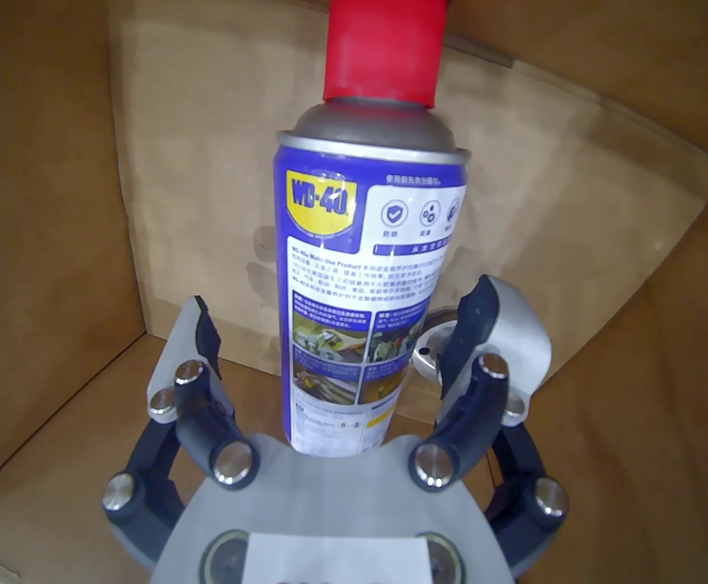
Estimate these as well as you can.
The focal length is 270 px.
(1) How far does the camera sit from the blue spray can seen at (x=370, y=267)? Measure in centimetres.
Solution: 7.3
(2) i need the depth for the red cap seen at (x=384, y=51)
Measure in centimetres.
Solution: 6.1
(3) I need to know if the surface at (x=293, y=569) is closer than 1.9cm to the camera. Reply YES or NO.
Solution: NO
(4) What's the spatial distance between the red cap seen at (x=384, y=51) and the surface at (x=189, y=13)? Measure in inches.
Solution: 3.8
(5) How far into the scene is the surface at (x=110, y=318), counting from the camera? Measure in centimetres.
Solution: 17.7
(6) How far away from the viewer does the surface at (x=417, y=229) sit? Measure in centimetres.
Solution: 7.0
